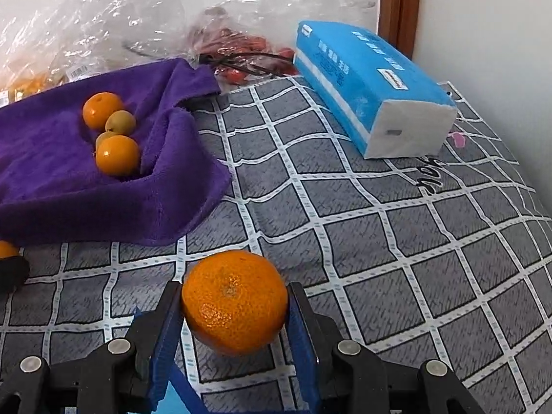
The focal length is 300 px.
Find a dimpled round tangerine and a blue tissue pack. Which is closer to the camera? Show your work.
Dimpled round tangerine: pixel (235, 296), depth ≈ 9.9 cm
Blue tissue pack: pixel (389, 107), depth ≈ 16.9 cm
Depths: 9.9 < 16.9
Closer: dimpled round tangerine
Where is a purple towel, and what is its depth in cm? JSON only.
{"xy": [58, 199], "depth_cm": 16.4}
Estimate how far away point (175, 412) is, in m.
0.112
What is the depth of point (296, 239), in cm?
16.2
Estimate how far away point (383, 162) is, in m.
0.208
